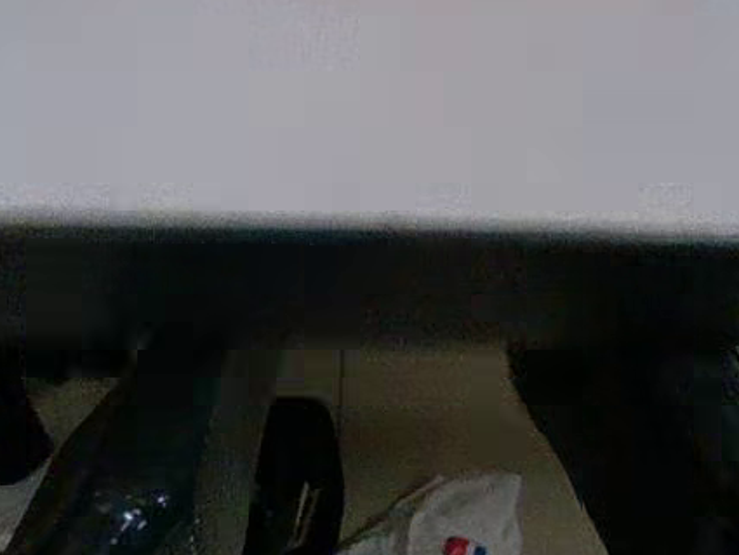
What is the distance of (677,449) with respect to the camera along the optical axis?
0.210ft

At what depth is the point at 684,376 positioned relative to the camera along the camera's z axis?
67mm

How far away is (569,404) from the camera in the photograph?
3.23 inches

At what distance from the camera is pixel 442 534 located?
2.524 feet

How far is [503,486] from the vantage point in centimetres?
82.0

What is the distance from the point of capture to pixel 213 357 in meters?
0.071

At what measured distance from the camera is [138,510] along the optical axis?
0.191 ft

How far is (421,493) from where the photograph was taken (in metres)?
0.812
